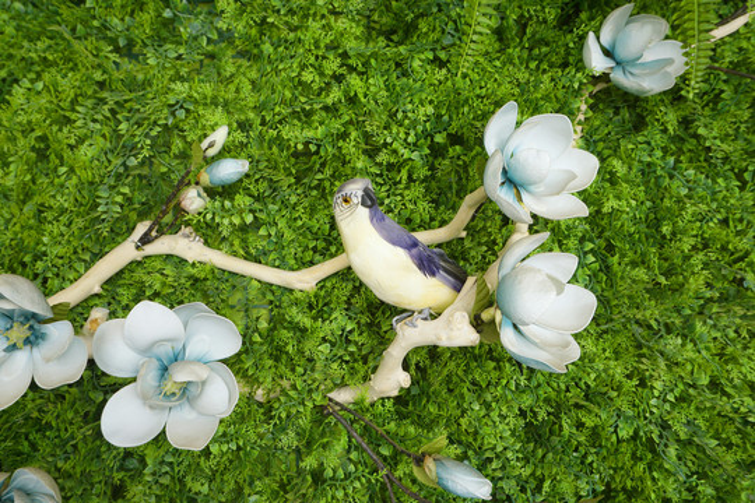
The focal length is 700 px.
What does the beige tree branch at (232, 263) measure lengthwise? [centimetres]

53.9

What would you say the width of the decorative bird figurine is? [centimetres]

7.4

How much length does the flower petal at (504, 190) have? [centimetres]

7.5

